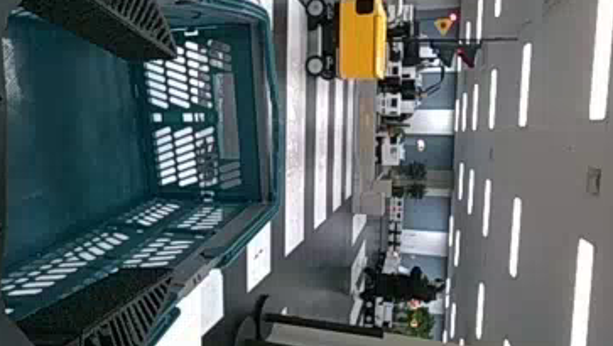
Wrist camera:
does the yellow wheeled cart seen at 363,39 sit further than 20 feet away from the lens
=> No
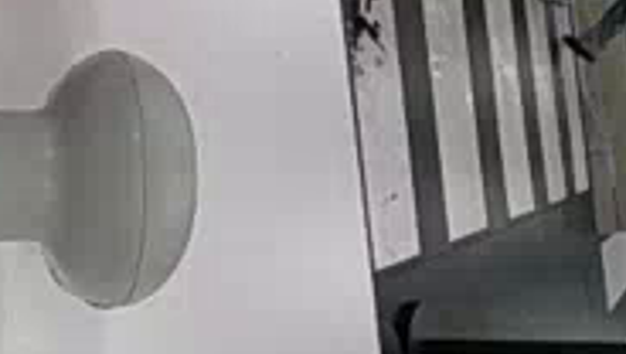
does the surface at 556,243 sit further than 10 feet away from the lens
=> Yes
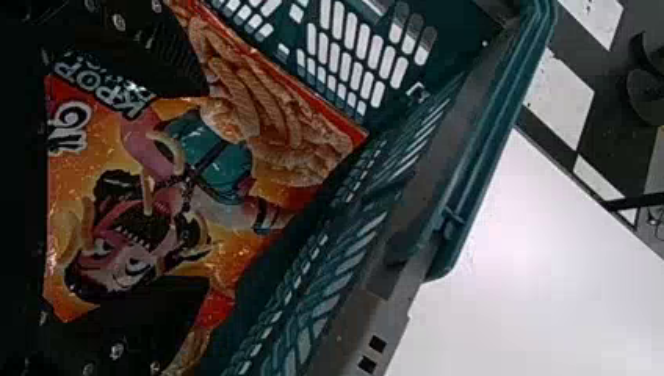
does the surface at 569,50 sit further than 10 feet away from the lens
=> No
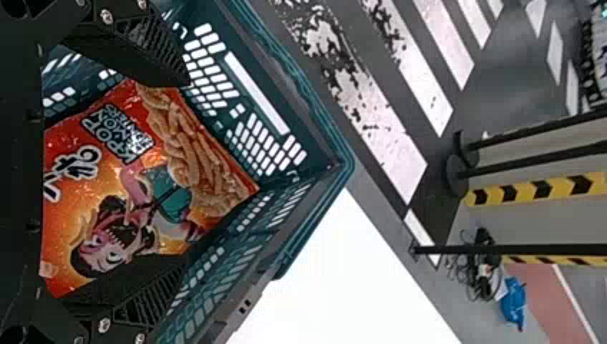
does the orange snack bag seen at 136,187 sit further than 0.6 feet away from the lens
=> Yes
